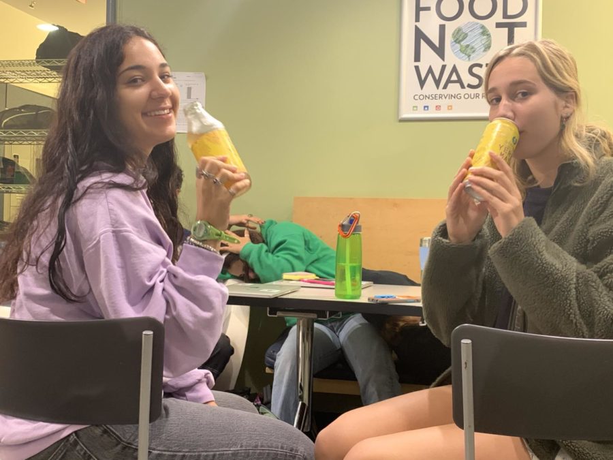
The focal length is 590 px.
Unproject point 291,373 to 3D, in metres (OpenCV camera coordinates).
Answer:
(-0.06, 0.55, 2.26)

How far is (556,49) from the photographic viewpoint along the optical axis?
51.0 inches

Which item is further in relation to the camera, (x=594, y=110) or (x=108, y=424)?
(x=594, y=110)

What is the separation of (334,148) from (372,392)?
1.51m

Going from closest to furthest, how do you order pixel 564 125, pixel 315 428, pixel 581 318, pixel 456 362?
pixel 456 362, pixel 581 318, pixel 564 125, pixel 315 428

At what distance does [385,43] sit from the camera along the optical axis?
3.21m

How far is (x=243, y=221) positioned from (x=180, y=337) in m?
2.09

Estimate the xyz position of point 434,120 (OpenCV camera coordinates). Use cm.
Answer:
(68, -58, 315)

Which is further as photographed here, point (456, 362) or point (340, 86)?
point (340, 86)

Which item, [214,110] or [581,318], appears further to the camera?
[214,110]

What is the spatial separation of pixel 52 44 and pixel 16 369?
2.50 meters

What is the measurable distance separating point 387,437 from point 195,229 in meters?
0.54

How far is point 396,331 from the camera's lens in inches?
95.4

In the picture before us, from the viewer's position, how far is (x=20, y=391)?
3.08 feet

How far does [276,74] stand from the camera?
3.36m

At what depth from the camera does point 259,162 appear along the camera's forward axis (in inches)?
133

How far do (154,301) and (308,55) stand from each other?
2.58 metres

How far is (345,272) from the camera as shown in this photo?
1.81m

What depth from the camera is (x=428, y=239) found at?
6.09 feet

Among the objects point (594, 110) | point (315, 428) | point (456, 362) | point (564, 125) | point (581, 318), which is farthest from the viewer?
point (594, 110)

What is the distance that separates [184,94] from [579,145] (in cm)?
263

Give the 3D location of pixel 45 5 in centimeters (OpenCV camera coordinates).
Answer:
(-154, -132, 347)

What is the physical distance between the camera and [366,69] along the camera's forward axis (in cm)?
324
